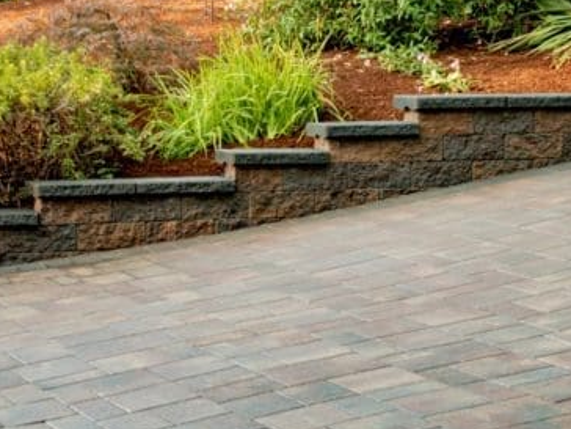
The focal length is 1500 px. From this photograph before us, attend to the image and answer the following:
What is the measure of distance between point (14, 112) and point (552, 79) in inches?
130

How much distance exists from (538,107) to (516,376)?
3.71 metres

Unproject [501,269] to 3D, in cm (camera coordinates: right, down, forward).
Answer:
(93, 24, 659)

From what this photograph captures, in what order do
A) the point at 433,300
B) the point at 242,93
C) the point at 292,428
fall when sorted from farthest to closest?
the point at 242,93 > the point at 433,300 > the point at 292,428

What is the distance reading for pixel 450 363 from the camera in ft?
17.7

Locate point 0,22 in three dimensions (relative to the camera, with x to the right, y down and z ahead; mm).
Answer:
(-2219, -1494, 11653)

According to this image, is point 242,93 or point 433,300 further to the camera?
point 242,93

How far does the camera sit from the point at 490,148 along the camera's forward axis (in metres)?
8.68

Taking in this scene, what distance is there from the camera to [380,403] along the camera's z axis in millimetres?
5046

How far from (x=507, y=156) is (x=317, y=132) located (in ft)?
3.72

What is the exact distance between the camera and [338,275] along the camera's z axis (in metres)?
6.81

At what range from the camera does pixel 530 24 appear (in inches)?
400

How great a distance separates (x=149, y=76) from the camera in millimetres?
9230

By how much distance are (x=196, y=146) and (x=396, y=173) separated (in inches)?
44.7

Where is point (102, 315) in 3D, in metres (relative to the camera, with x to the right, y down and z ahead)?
(-0.80, 0.44, 6.54)

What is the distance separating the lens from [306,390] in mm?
5250

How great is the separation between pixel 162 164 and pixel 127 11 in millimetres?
1408

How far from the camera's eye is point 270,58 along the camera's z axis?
29.8ft

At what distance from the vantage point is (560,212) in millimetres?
7493

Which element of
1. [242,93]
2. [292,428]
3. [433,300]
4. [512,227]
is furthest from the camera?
[242,93]

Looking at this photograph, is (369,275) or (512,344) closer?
(512,344)

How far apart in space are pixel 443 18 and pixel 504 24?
1.57 feet
